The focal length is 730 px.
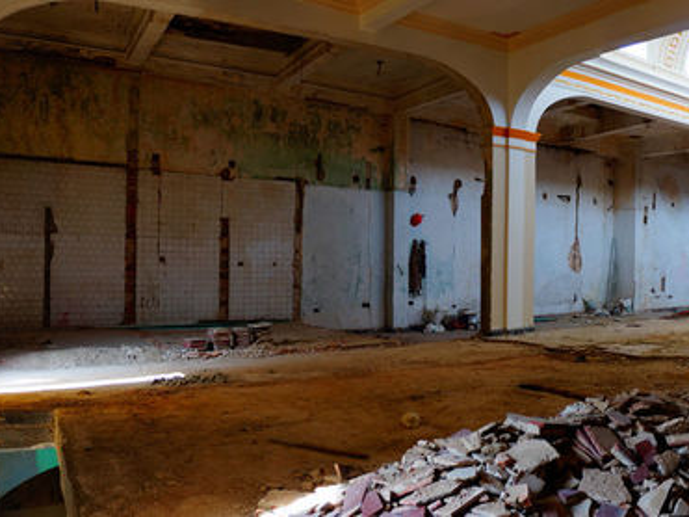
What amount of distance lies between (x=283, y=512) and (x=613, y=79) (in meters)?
9.18

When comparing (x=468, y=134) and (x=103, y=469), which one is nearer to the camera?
(x=103, y=469)

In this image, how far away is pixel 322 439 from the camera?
4384 mm

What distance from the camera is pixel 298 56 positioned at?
10008 millimetres

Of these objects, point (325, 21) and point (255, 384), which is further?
point (325, 21)

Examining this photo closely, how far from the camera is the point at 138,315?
1085 cm

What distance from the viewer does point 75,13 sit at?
29.8 feet

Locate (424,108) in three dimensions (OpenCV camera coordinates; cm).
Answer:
(133, -243, 1194)

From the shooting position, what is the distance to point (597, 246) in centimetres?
1519

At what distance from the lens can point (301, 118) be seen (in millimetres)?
11785

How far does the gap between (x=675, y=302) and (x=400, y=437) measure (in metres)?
14.1

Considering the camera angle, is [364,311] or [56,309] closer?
[56,309]

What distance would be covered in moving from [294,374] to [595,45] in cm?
503

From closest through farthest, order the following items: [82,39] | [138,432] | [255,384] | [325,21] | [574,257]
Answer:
1. [138,432]
2. [255,384]
3. [325,21]
4. [82,39]
5. [574,257]

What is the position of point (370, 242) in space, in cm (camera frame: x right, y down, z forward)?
(49, -26, 1241)

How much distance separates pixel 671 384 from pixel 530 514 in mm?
3212

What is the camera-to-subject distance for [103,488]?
3.70 meters

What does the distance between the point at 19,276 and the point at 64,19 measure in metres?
3.16

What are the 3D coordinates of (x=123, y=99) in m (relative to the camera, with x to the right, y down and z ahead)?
(-2.76, -2.10, 10.68)

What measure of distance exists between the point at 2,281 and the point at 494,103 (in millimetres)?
6407

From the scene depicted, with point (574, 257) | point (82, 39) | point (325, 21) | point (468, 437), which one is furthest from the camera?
point (574, 257)

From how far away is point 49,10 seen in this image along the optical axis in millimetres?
9116

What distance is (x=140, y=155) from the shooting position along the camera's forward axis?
1077 centimetres
